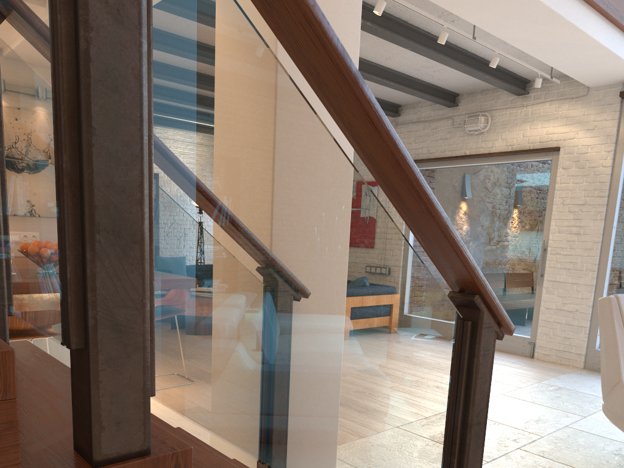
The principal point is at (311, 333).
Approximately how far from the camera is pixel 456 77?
5803 mm

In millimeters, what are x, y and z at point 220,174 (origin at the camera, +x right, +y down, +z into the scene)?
(-150, -259, 868)

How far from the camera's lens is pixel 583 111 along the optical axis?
543 centimetres

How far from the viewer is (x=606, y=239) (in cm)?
540

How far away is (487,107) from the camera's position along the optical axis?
6.21m

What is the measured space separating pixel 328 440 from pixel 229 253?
474 millimetres

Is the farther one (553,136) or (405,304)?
(553,136)

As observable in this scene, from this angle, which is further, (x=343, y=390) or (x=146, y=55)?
(x=343, y=390)

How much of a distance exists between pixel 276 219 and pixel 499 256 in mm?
5913

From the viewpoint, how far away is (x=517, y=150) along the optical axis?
19.6ft

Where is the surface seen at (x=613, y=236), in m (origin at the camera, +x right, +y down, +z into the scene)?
(3.07, -0.98, 5.40)

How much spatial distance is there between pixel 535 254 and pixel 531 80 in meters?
1.88

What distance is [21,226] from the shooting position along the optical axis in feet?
2.26

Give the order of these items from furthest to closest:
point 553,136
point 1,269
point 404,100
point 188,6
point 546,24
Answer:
point 404,100 → point 553,136 → point 546,24 → point 188,6 → point 1,269

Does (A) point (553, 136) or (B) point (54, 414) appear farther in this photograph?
(A) point (553, 136)

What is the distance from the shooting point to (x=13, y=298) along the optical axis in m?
0.70

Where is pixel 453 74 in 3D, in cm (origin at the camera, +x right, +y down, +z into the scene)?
(152, -278, 570)

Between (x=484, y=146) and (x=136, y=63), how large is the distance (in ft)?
20.6

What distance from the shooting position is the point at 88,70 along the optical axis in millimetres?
677

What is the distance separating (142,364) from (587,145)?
5.89m

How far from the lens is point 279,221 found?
3.16 feet

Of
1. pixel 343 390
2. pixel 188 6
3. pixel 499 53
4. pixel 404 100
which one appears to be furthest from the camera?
pixel 404 100

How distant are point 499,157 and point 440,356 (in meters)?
5.56
